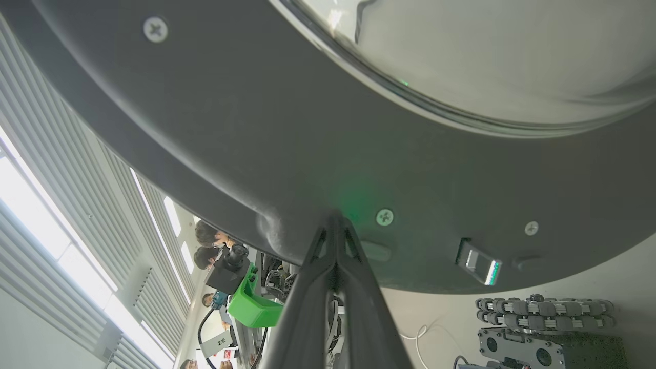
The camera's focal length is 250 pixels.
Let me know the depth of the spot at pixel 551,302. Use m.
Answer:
0.303
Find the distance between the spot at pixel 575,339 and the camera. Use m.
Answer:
0.280
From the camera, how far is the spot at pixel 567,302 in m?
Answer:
0.296
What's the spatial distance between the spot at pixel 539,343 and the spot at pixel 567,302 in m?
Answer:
0.062
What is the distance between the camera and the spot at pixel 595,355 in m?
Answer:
0.268
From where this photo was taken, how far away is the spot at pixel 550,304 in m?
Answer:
0.300
